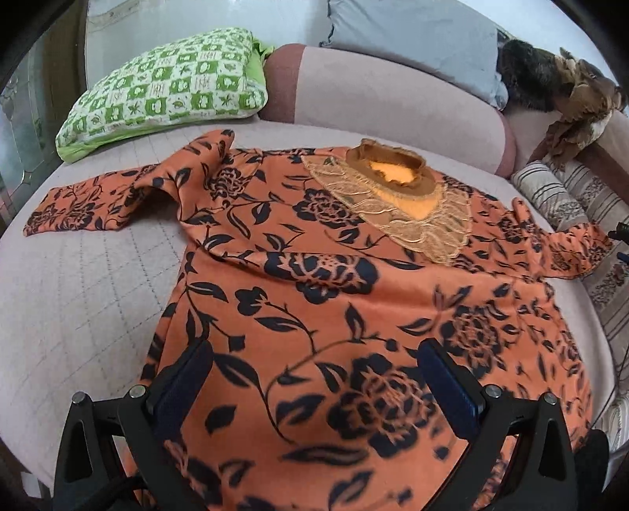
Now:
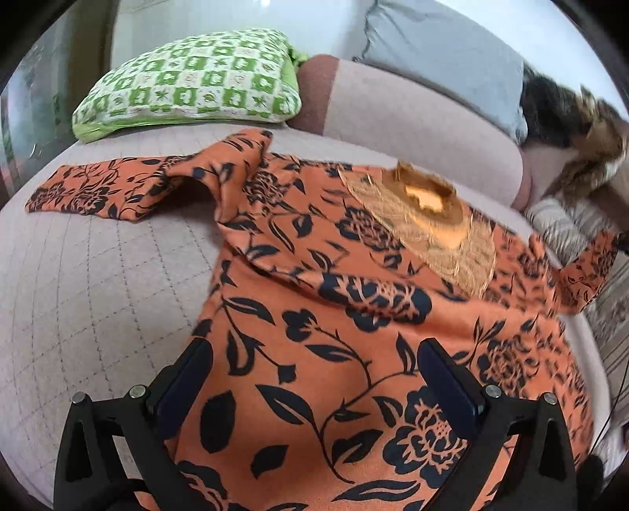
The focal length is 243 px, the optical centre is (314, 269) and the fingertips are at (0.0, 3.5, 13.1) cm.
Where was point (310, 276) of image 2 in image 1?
[256, 257]
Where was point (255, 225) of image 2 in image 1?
[213, 218]
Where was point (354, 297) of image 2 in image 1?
[297, 271]
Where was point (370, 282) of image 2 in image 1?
[311, 256]
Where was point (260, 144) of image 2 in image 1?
[219, 144]
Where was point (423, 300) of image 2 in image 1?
[369, 269]
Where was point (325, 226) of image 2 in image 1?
[283, 210]
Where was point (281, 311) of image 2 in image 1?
[234, 290]
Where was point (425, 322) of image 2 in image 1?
[374, 291]
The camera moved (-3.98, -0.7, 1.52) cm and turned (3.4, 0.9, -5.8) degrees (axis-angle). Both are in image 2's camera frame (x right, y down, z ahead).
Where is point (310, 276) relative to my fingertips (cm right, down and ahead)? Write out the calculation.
Same point in image 1: (256, 257)
Lens distortion: small
Without the rotation = (256, 257) rotated by (-3.4, -0.9, 5.8) degrees = (253, 265)
Disparity in x = 253 - 310 = -57 px
Pixels from centre = 253 - 314 = -61 px
Depth = (focal length · move right - pixels from centre · move ahead) / disparity = (243 · (-3.98) - (-61) · 1.52) / (-57) = (-967.14 - (-92.72)) / (-57) = -874.42 / (-57) = 15.3 cm
Right of the camera = (x - centre x) · depth / focal length = (310 - 314) · 15.3 / 243 = -0.3 cm
Down from the camera = (y - centre y) · depth / focal length = (276 - 269) · 15.3 / 243 = 0.4 cm
From the fingertips = (right, down, depth) - fingertips = (-0.3, 0.4, 15.3) - (0.0, 3.5, 13.1) = (-0.3, -3.1, 2.2) cm
Between the fingers? no
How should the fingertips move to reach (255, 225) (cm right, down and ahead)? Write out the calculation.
Same point in image 1: (213, 218)
Lens distortion: too large to triangulate
Depth ≈ 17.4 cm
Right of the camera = (x - centre x) · depth / focal length = (255 - 314) · 17.4 / 243 = -4.2 cm
Down from the camera = (y - centre y) · depth / focal length = (225 - 269) · 17.4 / 243 = -3.2 cm
From the fingertips = (right, down, depth) - fingertips = (-4.2, -3.2, 17.4) - (0.0, 3.5, 13.1) = (-4.2, -6.7, 4.3) cm
Between the fingers? no
